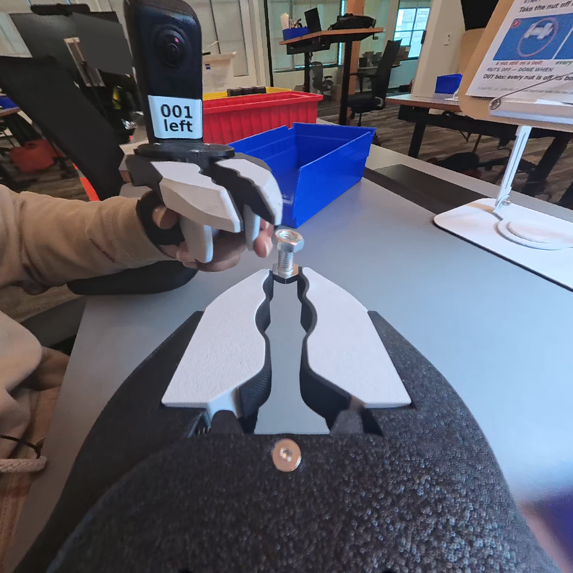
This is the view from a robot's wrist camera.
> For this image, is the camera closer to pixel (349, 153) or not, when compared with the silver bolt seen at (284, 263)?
no
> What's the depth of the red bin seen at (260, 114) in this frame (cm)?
74.5 cm
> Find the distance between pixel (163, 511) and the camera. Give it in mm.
42 mm
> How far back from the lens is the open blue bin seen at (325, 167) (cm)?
39.7 cm
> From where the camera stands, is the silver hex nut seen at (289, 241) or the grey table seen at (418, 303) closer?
the silver hex nut
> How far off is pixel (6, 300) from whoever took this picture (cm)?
146.0 cm
